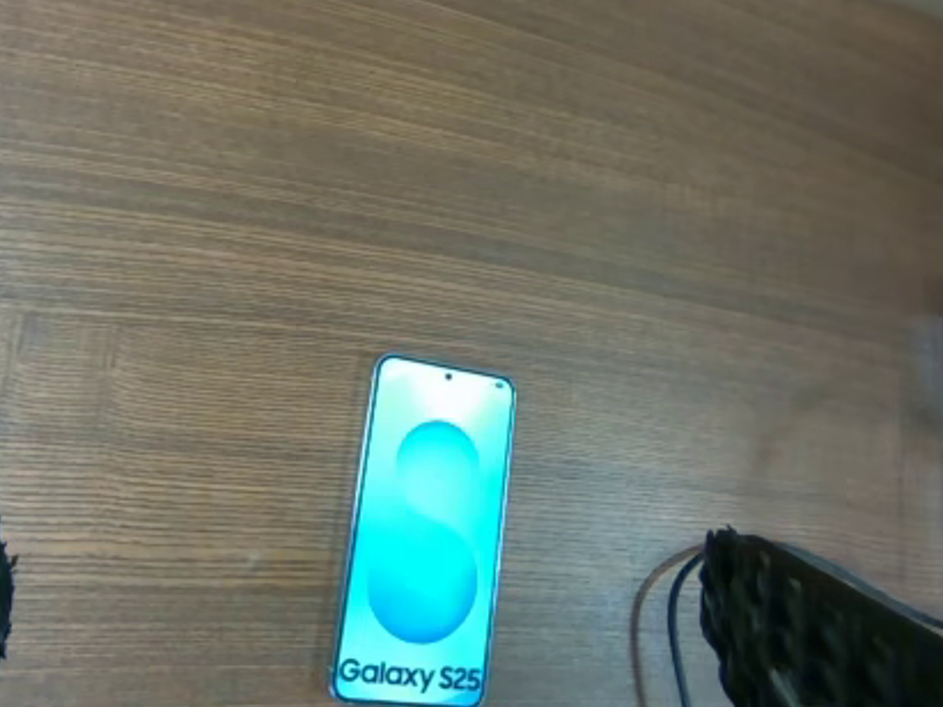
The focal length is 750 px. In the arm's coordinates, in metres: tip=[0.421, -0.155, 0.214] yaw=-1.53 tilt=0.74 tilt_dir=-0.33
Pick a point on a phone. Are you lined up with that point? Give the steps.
Phone: pixel (411, 657)
Where the gripper would land if it went straight down: (193, 503)
Gap right in the image ≈ 0.094 m
Gap up in the image ≈ -0.063 m
Image right, in the arm's axes = (cos(yaw), sin(yaw)) = (cos(-1.53), sin(-1.53)) = (0.041, -0.999)
Image up, in the arm's axes = (-sin(yaw), cos(yaw)) = (0.999, 0.041)
Move = gap right * image right + gap up * image up = 0.094 * (0.041, -0.999) + (-0.063) * (0.999, 0.041) = (-0.059, -0.096) m
New position = tip + move = (0.421, -0.155) + (-0.059, -0.096) = (0.362, -0.251) m
Distance to move = sqrt((-0.059)^2 + (-0.096)^2) = 0.113 m
Lined up (within 0.02 m)? 0.113 >= 0.02, so no
